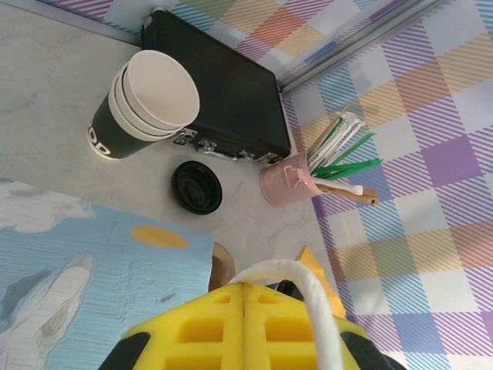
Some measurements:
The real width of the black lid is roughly 89mm.
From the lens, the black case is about 559mm away.
